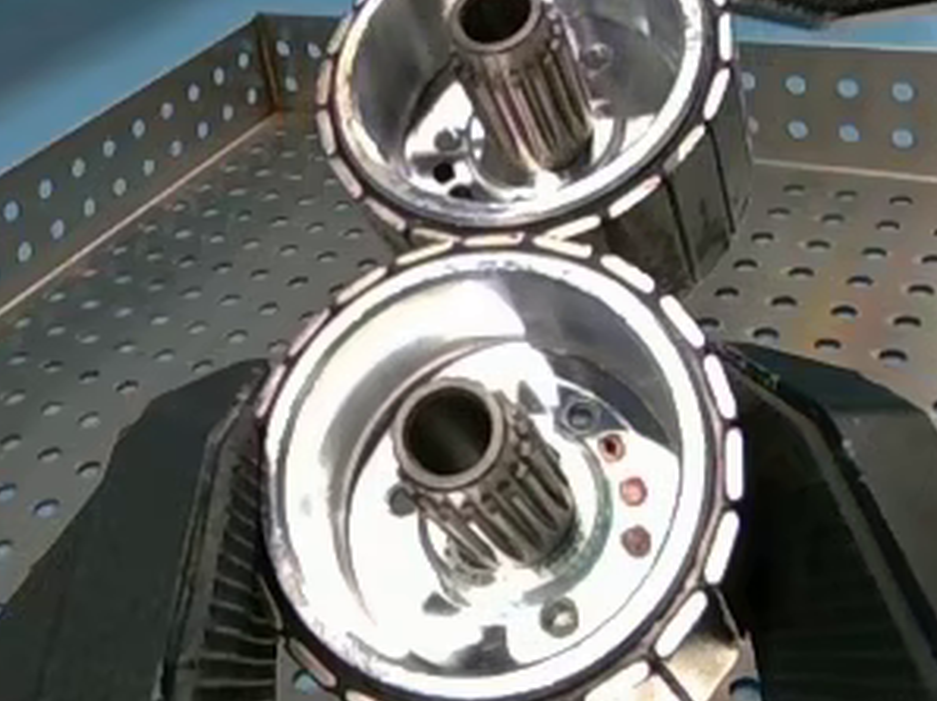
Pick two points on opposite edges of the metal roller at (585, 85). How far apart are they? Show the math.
Real span ≈ 3.5 cm
Endpoints: (330, 44), (739, 111)
Span in pixels = √((739 - 330)² + (111 - 44)²) = 414 px
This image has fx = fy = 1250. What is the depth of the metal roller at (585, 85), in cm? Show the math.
Depth = focal length × real span / span in pixels = 1250 × 3.5 / 414 = 10.6 cm
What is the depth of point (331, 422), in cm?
9.3
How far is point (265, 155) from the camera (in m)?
0.447
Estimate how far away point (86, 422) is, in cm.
32.5
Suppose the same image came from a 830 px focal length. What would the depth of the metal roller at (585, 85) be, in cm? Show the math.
Depth = focal length × real span / span in pixels = 830 × 3.5 / 414 = 7.0 cm
